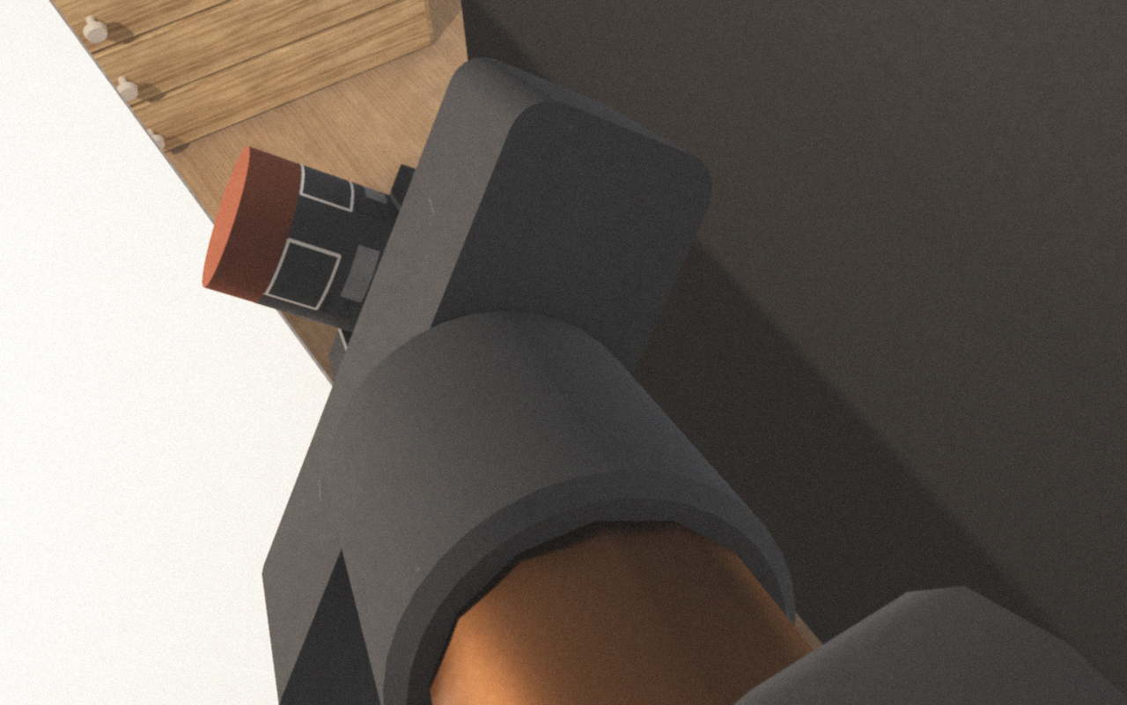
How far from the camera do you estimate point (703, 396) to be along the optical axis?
1305 millimetres

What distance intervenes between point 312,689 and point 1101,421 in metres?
0.61

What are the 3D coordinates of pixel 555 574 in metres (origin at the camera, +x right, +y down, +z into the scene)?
(-0.001, 0.031, 0.170)

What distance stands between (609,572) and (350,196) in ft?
0.69

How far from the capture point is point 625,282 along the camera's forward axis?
0.25 m

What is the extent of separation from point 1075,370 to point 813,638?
0.79 m

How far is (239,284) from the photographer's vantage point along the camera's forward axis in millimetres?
346

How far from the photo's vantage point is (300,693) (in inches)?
10.46

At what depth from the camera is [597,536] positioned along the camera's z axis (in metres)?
0.18

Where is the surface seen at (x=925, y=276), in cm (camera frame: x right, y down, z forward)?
(23.8, -5.0, 81.0)

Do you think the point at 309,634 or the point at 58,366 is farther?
the point at 58,366

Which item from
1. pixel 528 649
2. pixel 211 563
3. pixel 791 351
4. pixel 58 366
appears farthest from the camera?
pixel 791 351

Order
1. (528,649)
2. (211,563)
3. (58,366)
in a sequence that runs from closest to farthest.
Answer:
(528,649)
(211,563)
(58,366)

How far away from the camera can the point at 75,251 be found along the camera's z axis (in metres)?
0.74

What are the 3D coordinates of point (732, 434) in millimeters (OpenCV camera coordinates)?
(178, 87, 1299)

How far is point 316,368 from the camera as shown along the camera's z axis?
0.71 metres

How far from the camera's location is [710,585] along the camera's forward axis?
16.6 cm

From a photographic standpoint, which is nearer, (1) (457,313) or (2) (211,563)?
(1) (457,313)

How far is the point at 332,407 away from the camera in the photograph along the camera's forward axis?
29.6cm

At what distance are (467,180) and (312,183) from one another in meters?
0.11

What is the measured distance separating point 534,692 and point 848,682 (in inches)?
1.74

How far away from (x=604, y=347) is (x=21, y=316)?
1.900ft
